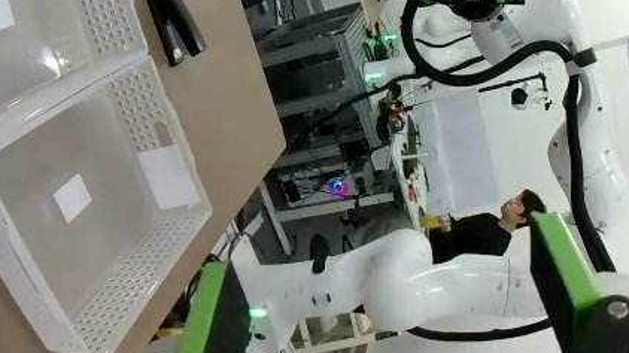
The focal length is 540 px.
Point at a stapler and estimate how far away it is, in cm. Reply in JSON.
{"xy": [172, 21], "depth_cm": 73.6}
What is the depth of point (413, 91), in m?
2.760
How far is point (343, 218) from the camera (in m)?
2.980
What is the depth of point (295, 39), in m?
2.534
